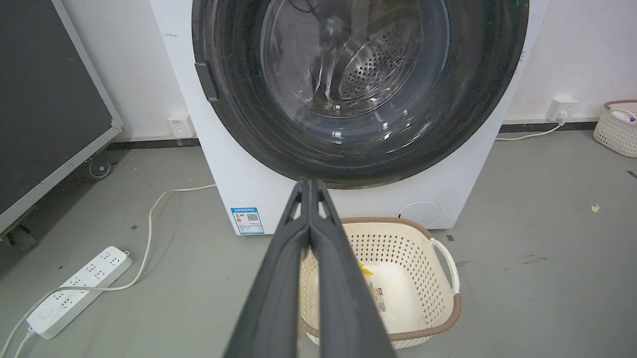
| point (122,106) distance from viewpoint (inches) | 41.1 |
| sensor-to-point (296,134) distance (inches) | 18.8 |
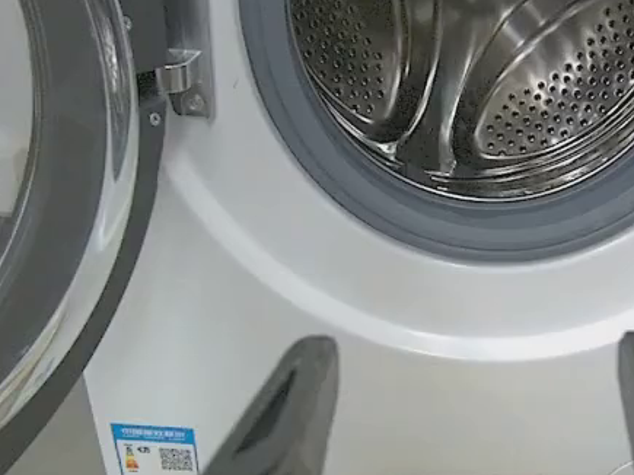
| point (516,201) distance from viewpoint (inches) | 20.9 |
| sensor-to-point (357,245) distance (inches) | 21.4 |
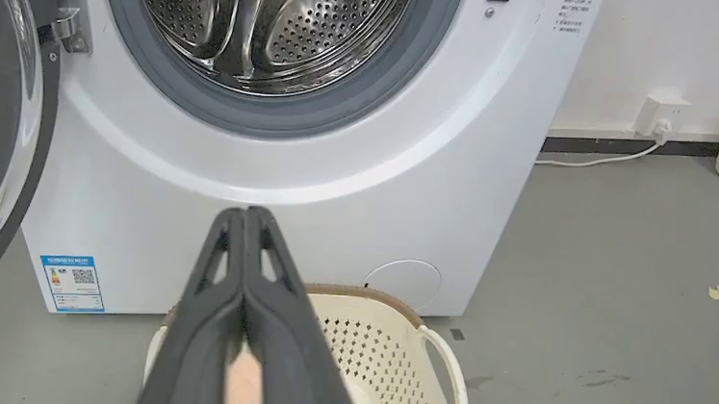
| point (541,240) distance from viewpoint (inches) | 39.1 |
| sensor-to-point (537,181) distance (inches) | 46.1 |
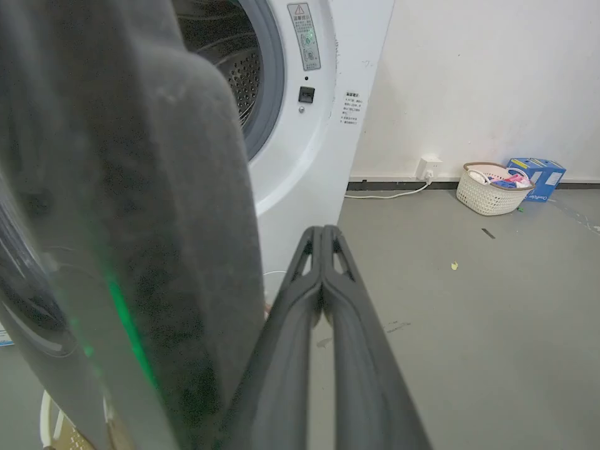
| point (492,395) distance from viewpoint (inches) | 23.9 |
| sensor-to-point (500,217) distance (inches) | 49.0 |
